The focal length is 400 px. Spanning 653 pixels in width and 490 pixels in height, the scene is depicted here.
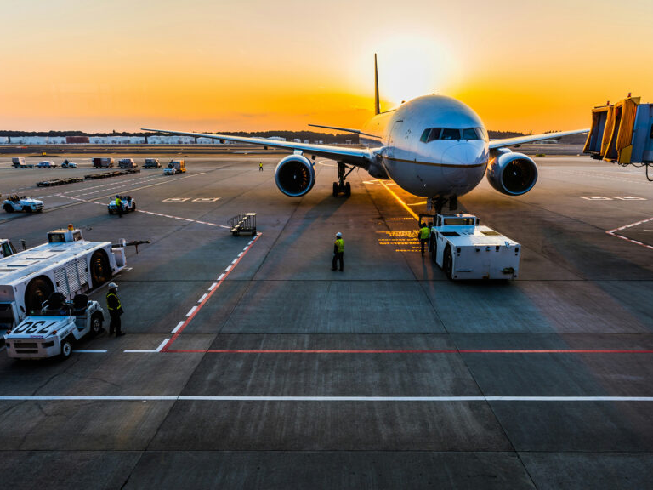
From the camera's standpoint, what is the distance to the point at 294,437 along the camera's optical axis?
24.6 feet

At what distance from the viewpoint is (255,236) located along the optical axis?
76.7ft

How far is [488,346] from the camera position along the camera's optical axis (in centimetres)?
1079

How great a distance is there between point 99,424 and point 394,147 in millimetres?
21022

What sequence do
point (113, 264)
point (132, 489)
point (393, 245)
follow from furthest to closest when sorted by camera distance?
point (393, 245), point (113, 264), point (132, 489)

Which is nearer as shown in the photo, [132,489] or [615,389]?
[132,489]

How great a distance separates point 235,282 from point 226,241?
22.5 ft

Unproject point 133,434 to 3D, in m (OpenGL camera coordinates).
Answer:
(-3.70, -3.62, -7.67)

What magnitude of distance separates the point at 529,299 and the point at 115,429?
1299 cm

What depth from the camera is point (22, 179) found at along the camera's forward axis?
55.0m

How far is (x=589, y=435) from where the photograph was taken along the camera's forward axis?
7468 mm

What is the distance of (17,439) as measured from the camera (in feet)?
24.9

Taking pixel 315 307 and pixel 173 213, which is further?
pixel 173 213

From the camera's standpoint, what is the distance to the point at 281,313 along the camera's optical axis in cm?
1306

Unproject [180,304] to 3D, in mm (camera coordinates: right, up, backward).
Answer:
(-5042, -2075, -13867)

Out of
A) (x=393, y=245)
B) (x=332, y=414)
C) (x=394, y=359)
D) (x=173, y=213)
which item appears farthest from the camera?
(x=173, y=213)

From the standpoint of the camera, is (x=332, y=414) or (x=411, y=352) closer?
(x=332, y=414)

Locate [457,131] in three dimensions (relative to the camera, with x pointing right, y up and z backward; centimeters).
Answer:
(664, 573, -1997)

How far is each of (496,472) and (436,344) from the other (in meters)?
4.42

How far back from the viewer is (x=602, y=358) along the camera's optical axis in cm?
1018

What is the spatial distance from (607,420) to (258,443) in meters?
6.86

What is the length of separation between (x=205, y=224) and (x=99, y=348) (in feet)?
54.1

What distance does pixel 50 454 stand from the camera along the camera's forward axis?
7166 millimetres
